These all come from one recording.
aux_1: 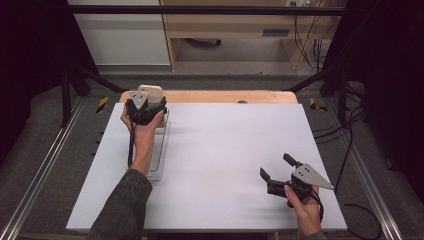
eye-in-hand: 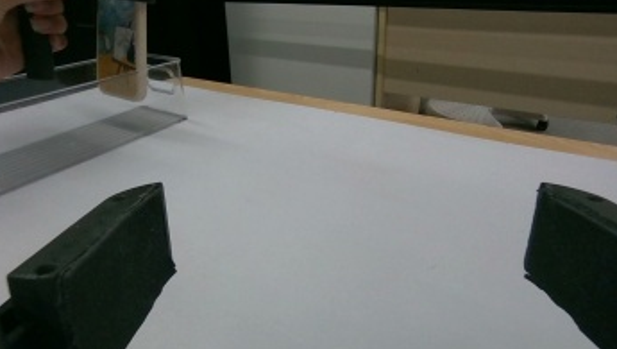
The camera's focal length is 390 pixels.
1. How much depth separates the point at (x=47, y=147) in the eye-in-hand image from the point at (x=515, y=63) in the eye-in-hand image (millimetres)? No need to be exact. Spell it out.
Eight hundred eighty-three millimetres
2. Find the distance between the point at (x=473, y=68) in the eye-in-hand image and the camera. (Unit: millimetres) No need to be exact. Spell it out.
One thousand three hundred sixty-six millimetres
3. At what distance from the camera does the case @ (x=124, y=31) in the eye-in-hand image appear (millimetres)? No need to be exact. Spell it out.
Four hundred three millimetres
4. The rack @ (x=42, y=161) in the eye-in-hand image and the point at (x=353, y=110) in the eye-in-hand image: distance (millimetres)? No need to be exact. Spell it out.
Three hundred seventy-nine millimetres
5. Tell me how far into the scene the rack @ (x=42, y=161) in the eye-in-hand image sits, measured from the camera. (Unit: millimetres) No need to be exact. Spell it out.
Three hundred eighty-two millimetres
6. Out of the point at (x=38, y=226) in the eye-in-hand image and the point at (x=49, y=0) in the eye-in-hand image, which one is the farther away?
The point at (x=49, y=0) in the eye-in-hand image
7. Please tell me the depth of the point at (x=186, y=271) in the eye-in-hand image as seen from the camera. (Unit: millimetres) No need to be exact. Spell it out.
Two hundred forty-four millimetres
